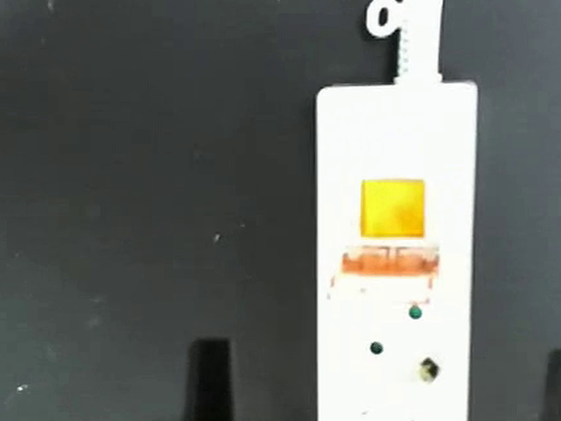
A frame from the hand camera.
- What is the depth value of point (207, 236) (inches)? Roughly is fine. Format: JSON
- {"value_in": 15}
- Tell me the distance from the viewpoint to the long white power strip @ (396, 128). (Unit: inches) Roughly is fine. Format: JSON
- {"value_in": 13}
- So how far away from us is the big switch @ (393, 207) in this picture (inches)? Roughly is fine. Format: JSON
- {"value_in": 14}
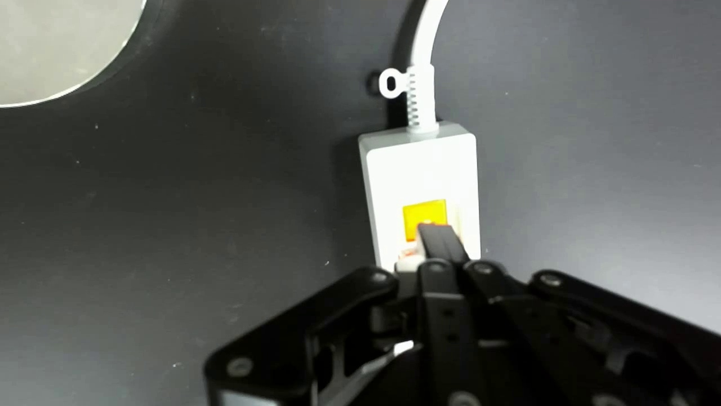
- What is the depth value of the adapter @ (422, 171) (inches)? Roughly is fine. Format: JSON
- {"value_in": 7}
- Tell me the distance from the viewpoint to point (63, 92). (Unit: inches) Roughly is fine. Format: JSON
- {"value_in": 7}
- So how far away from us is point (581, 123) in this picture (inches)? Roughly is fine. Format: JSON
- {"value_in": 9}
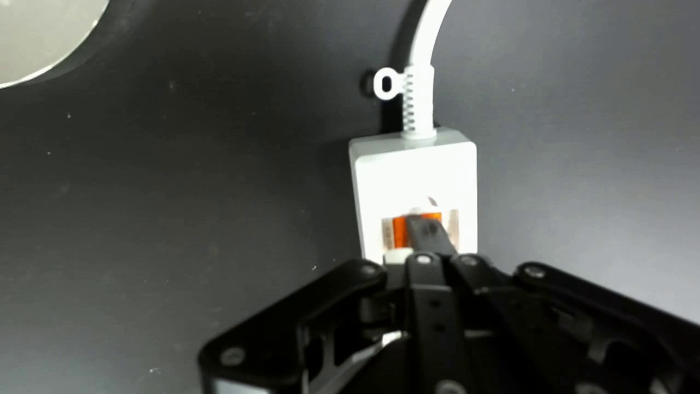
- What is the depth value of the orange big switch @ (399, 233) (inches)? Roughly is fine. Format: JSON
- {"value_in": 7}
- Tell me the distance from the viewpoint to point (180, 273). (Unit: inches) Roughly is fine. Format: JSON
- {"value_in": 8}
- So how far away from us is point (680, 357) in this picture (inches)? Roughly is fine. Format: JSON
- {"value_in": 4}
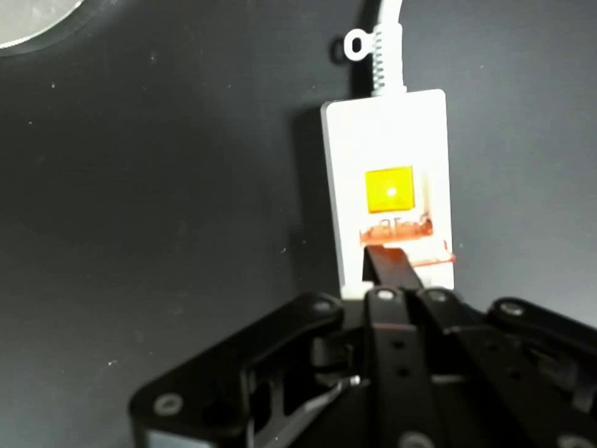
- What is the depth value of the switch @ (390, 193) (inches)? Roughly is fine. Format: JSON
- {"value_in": 8}
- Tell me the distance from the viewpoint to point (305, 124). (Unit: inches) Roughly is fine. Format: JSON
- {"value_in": 9}
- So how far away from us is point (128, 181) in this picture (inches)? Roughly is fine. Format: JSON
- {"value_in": 9}
